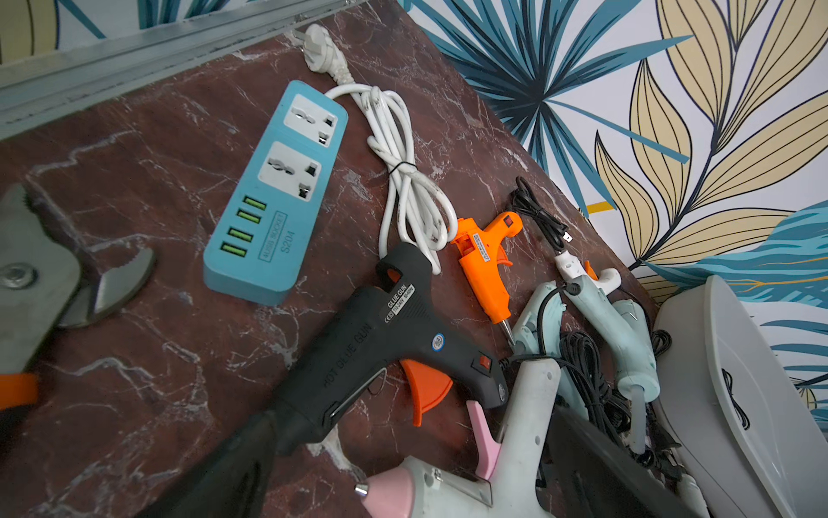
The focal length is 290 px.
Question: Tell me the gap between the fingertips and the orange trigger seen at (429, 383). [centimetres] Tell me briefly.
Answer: 12.5 cm from the fingertips.

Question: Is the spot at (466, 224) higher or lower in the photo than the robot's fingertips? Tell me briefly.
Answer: The spot at (466, 224) is higher in the photo.

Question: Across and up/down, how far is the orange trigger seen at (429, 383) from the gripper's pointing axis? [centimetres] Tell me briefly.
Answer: The gripper should go 1.2 cm right and 8.6 cm down.

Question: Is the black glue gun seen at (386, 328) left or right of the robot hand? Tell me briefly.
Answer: For the black glue gun seen at (386, 328), it's left.

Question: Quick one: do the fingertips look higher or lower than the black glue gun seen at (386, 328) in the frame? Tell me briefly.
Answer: The fingertips are lower in the frame.

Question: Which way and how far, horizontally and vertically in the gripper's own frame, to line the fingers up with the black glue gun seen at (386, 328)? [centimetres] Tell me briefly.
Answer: Move the gripper 1.8 cm left and 3.7 cm down.

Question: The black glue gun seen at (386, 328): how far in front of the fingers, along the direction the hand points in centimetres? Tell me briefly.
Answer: 8.8 cm from the fingertips.

